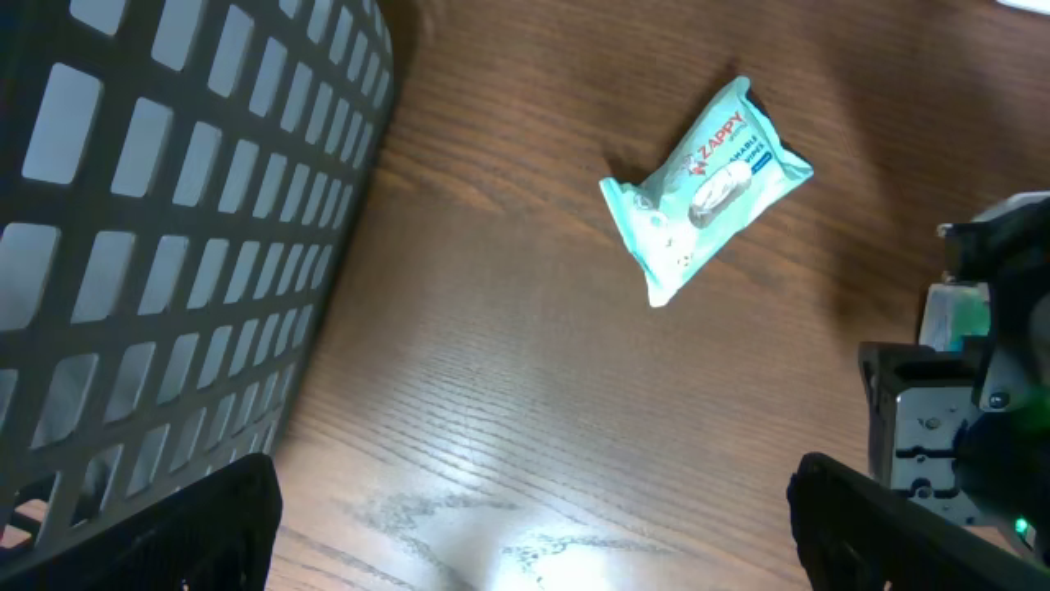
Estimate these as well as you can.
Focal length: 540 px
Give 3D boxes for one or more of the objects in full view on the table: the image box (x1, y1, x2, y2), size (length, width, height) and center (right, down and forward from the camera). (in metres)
- mint green candy wrapper: [600, 77, 814, 307], [0.120, 0.074, 0.043], [0.102, -0.062, 0.315] m

